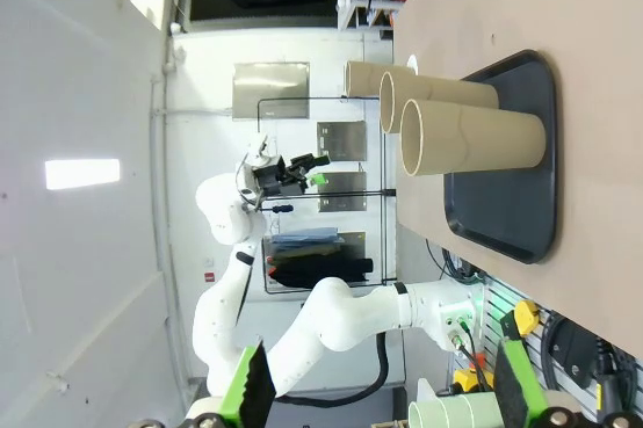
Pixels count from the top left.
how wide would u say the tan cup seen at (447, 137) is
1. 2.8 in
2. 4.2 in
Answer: 1
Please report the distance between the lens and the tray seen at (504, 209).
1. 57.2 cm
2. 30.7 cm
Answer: 1
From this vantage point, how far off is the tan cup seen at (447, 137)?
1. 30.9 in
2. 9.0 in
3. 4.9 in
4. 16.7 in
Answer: 4
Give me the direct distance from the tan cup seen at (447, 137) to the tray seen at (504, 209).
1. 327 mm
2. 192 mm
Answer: 2
